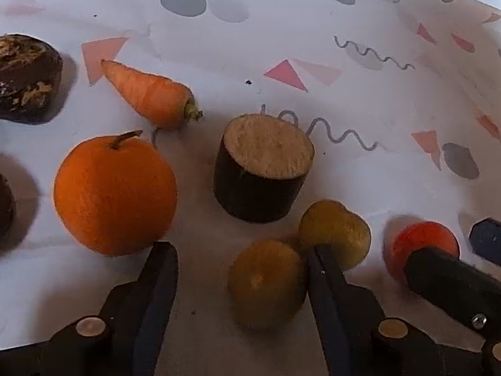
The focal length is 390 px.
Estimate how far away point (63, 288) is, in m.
0.11
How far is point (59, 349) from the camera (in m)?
0.07
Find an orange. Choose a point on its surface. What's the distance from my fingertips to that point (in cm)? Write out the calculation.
Where the fingertips would meet: at (241, 251), depth ≈ 13.1 cm
Orange: at (116, 193), depth ≈ 10.6 cm
Forward = object depth - fingertip depth = 10.6 - 13.1 = -2.5 cm
Right of the fingertips ≈ -3.5 cm
Down from the fingertips ≈ -2.2 cm
Straight-line distance = sqrt(forward^2 + right^2 + down^2) = sqrt((-2.5)^2 + (-3.5)^2 + (-2.2)^2) = 4.8 cm
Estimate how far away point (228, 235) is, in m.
0.14
